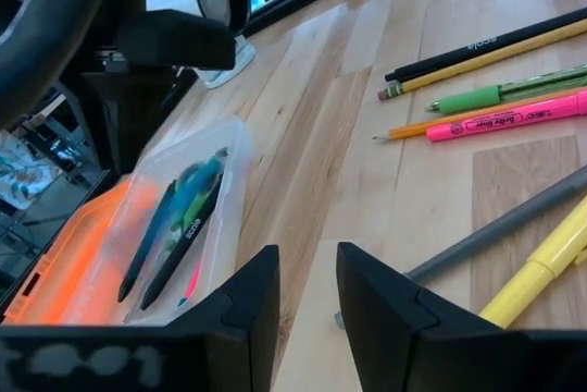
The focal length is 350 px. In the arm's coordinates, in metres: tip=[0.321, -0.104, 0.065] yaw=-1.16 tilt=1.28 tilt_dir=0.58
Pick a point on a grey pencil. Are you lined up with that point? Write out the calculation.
Grey pencil: at (521, 218)
Going straight down, the gripper lands at: (388, 363)
Gap right in the picture ≈ 0.076 m
Gap up in the picture ≈ 0.043 m
Picture right, in the arm's axes = (cos(yaw), sin(yaw)) = (cos(-1.16), sin(-1.16)) = (0.399, -0.917)
Picture up, in the arm's axes = (-sin(yaw), cos(yaw)) = (0.917, 0.399)
Move = gap right * picture right + gap up * picture up = 0.076 * (0.399, -0.917) + 0.043 * (0.917, 0.399) = (0.070, -0.053) m
Target = tip + move = (0.321, -0.104) + (0.070, -0.053) = (0.391, -0.157) m
Length of the move = sqrt(0.070^2 + (-0.053)^2) = 0.088 m
Lined up (within 0.02 m)? 0.088 >= 0.02, so no
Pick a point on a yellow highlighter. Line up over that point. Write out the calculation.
Yellow highlighter: at (552, 256)
Going straight down, the gripper lands at: (388, 363)
Gap right in the picture ≈ 0.074 m
Gap up in the picture ≈ 0.018 m
Picture right, in the arm's axes = (cos(yaw), sin(yaw)) = (cos(-1.16), sin(-1.16)) = (0.399, -0.917)
Picture up, in the arm's axes = (-sin(yaw), cos(yaw)) = (0.917, 0.399)
Move = gap right * picture right + gap up * picture up = 0.074 * (0.399, -0.917) + 0.018 * (0.917, 0.399) = (0.046, -0.061) m
Target = tip + move = (0.321, -0.104) + (0.046, -0.061) = (0.367, -0.165) m
Length of the move = sqrt(0.046^2 + (-0.061)^2) = 0.076 m
Already lined up (within 0.02 m)? 0.076 >= 0.02, so no
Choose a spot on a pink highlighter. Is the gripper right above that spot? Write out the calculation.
Pink highlighter: at (526, 114)
Going straight down, the gripper lands at: (388, 363)
Gap right in the picture ≈ 0.108 m
Gap up in the picture ≈ 0.102 m
Picture right, in the arm's axes = (cos(yaw), sin(yaw)) = (cos(-1.16), sin(-1.16)) = (0.399, -0.917)
Picture up, in the arm's axes = (-sin(yaw), cos(yaw)) = (0.917, 0.399)
Move = gap right * picture right + gap up * picture up = 0.108 * (0.399, -0.917) + 0.102 * (0.917, 0.399) = (0.137, -0.058) m
Target = tip + move = (0.321, -0.104) + (0.137, -0.058) = (0.458, -0.162) m
Length of the move = sqrt(0.137^2 + (-0.058)^2) = 0.149 m
Lined up (within 0.02 m)? 0.149 >= 0.02, so no
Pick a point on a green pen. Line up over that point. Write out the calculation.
Green pen: at (526, 90)
Going straight down, the gripper lands at: (388, 363)
Gap right in the picture ≈ 0.120 m
Gap up in the picture ≈ 0.125 m
Picture right, in the arm's axes = (cos(yaw), sin(yaw)) = (cos(-1.16), sin(-1.16)) = (0.399, -0.917)
Picture up, in the arm's axes = (-sin(yaw), cos(yaw)) = (0.917, 0.399)
Move = gap right * picture right + gap up * picture up = 0.120 * (0.399, -0.917) + 0.125 * (0.917, 0.399) = (0.163, -0.060) m
Target = tip + move = (0.321, -0.104) + (0.163, -0.060) = (0.484, -0.164) m
Length of the move = sqrt(0.163^2 + (-0.060)^2) = 0.174 m
Already lined up (within 0.02 m)? 0.174 >= 0.02, so no
